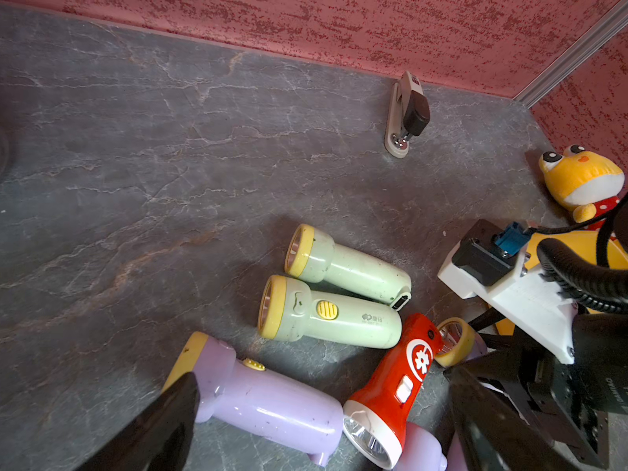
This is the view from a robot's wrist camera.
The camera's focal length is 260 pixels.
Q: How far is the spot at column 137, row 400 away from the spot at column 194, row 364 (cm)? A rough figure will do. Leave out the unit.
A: 6
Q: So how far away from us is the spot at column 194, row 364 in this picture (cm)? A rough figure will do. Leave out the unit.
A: 16
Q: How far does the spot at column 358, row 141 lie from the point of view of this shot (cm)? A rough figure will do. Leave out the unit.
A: 36
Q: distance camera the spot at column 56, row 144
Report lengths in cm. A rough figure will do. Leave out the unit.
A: 23
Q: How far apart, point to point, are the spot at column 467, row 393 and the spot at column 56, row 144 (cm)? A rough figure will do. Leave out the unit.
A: 32
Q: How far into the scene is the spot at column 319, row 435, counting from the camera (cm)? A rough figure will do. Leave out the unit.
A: 18
